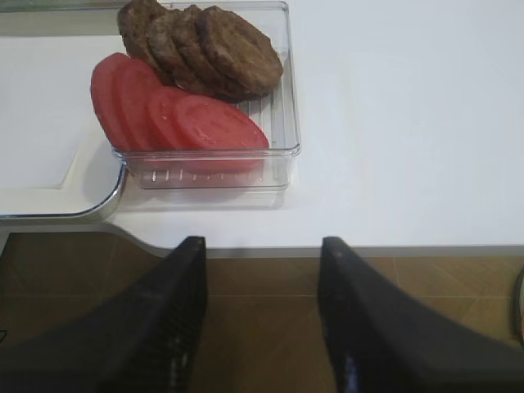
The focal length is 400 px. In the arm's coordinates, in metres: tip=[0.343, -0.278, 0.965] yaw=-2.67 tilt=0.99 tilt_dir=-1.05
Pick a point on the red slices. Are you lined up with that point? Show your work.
Red slices: at (177, 111)
Spot straight below the gripper: (277, 366)
Error right in the picture: about -0.070 m
Error up in the picture: about 0.167 m
Picture right, in the arm's axes = (cos(yaw), sin(yaw)) = (cos(-2.67), sin(-2.67)) = (-0.891, -0.454)
Picture up, in the arm's axes = (-sin(yaw), cos(yaw)) = (0.454, -0.891)
Move = error right * picture right + error up * picture up = -0.070 * (-0.891, -0.454) + 0.167 * (0.454, -0.891) = (0.138, -0.117) m
New position = tip + move = (0.343, -0.278) + (0.138, -0.117) = (0.481, -0.395) m
Distance to move = sqrt(0.138^2 + (-0.117)^2) = 0.181 m
Lined up (within 0.02 m)? 0.181 >= 0.02, so no
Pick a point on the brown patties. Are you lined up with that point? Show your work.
Brown patties: at (205, 46)
Spot straight below the gripper: (277, 366)
Error right in the picture: about -0.052 m
Error up in the picture: about 0.231 m
Picture right, in the arm's axes = (cos(yaw), sin(yaw)) = (cos(-2.67), sin(-2.67)) = (-0.891, -0.454)
Picture up, in the arm's axes = (-sin(yaw), cos(yaw)) = (0.454, -0.891)
Move = error right * picture right + error up * picture up = -0.052 * (-0.891, -0.454) + 0.231 * (0.454, -0.891) = (0.151, -0.182) m
New position = tip + move = (0.343, -0.278) + (0.151, -0.182) = (0.494, -0.460) m
Distance to move = sqrt(0.151^2 + (-0.182)^2) = 0.236 m
Lined up (within 0.02 m)? 0.236 >= 0.02, so no
